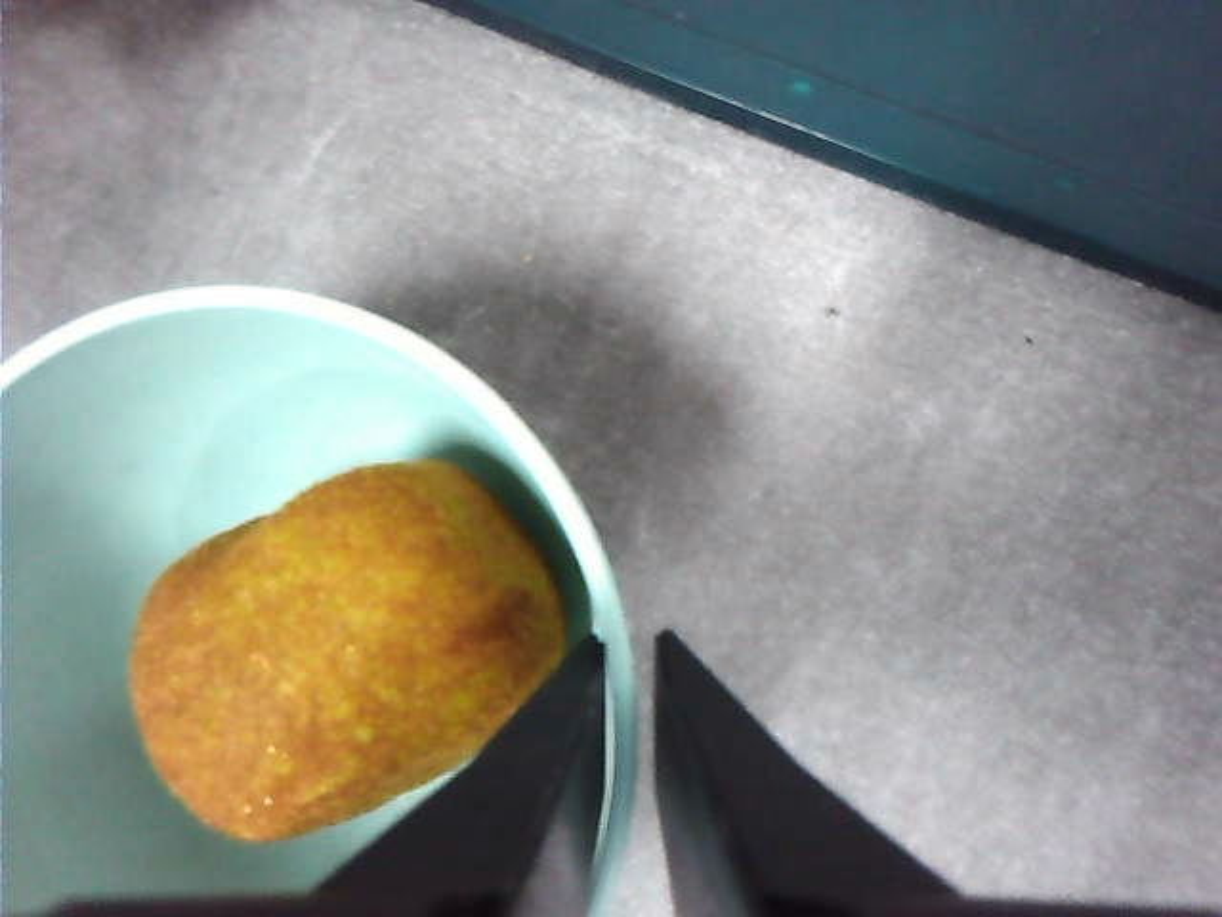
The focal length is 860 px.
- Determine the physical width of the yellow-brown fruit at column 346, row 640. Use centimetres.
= 4.7
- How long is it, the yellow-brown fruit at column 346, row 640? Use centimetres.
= 6.7
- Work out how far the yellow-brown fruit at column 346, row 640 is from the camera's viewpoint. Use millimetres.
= 123
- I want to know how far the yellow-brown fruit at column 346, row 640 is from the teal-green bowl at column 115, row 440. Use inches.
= 2.1
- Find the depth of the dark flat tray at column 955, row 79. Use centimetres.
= 15.5
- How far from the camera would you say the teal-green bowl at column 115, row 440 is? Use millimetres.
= 140
